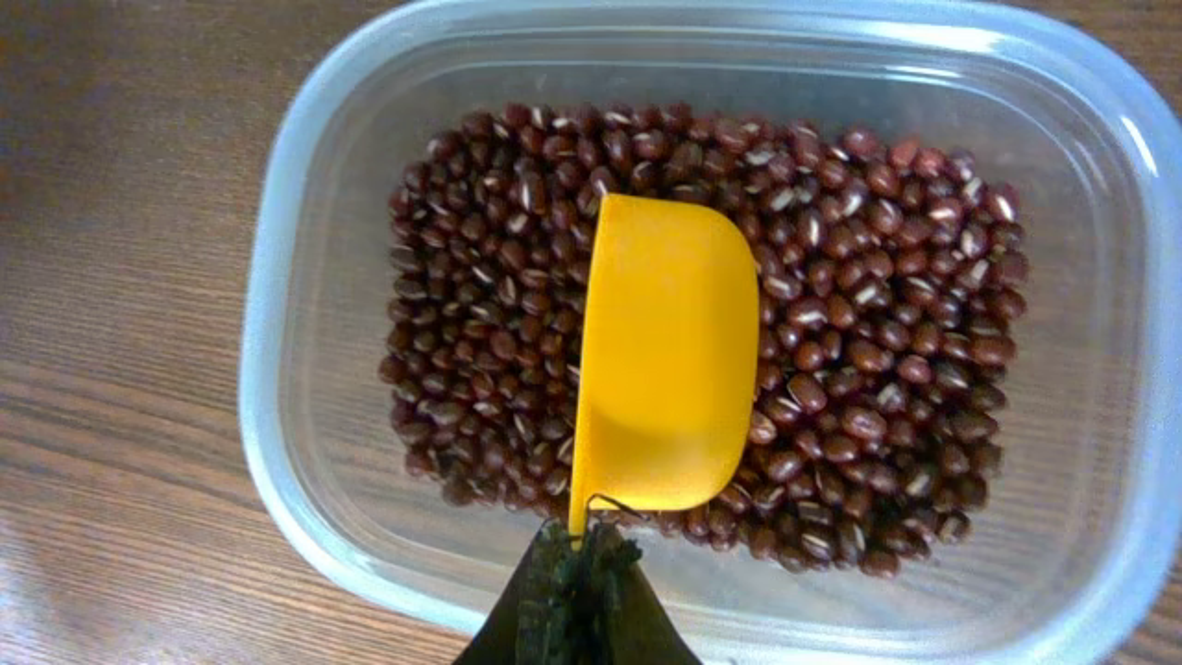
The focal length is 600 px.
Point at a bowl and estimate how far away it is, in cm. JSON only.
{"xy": [990, 601], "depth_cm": 15.8}
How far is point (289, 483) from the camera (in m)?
0.11
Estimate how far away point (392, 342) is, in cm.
14.3
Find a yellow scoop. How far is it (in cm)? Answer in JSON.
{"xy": [671, 324], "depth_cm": 11.0}
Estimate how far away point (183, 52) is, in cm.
20.7
